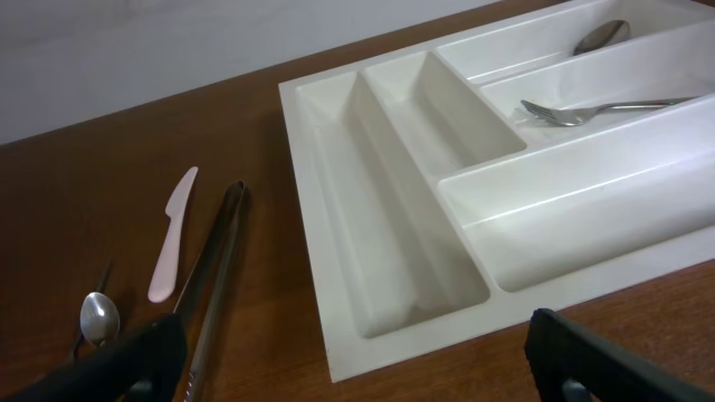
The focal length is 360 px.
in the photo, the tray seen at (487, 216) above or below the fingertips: above
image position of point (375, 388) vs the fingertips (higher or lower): lower
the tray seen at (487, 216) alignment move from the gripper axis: right by 99 mm, then down by 60 mm
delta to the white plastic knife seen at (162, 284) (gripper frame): left by 159 mm, then down by 116 mm, then forward by 162 mm
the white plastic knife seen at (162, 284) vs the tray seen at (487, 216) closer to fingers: tray
